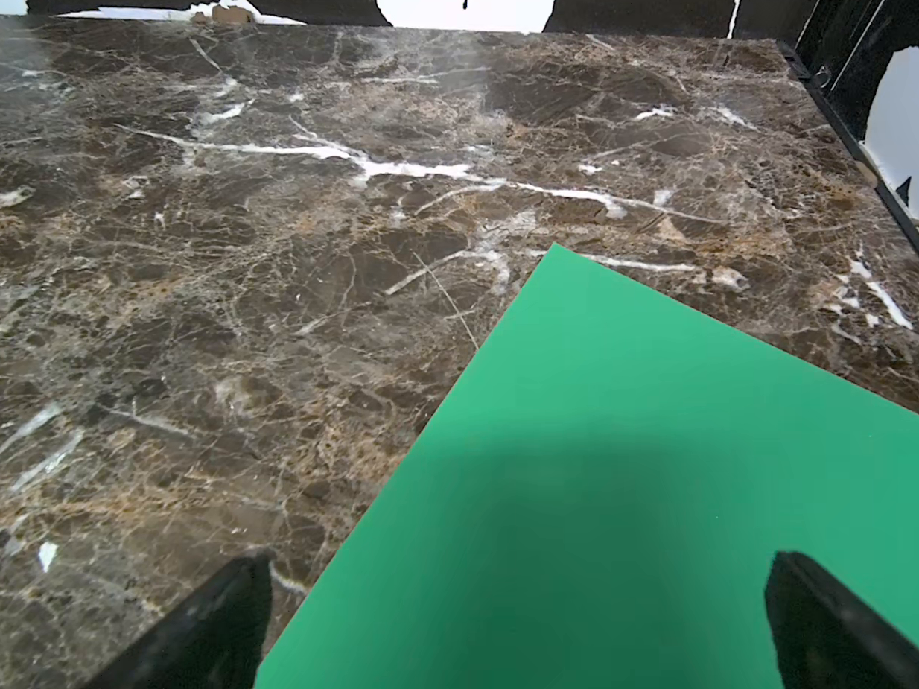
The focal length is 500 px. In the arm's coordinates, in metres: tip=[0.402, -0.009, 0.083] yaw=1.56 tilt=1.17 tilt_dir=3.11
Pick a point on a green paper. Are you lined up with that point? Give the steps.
Green paper: at (543, 582)
Where the gripper would land if lowered straight down: (493, 641)
Error right in the image ≈ 0.015 m
Error up in the image ≈ 0.014 m
Image right, in the arm's axes = (cos(yaw), sin(yaw)) = (cos(1.56), sin(1.56)) = (0.011, 1.000)
Image up, in the arm's axes = (-sin(yaw), cos(yaw)) = (-1.000, 0.011)
Move = error right × image right + error up × image up = 0.015 × (0.011, 1.000) + 0.014 × (-1.000, 0.011) = (-0.014, 0.015) m
Goal = tip + move = (0.402, -0.009) + (-0.014, 0.015) = (0.388, 0.006) m
Length of the move = √((-0.014)² + 0.015²) = 0.021 m
Lined up (within 0.02 m)? 0.021 ≥ 0.02, so no
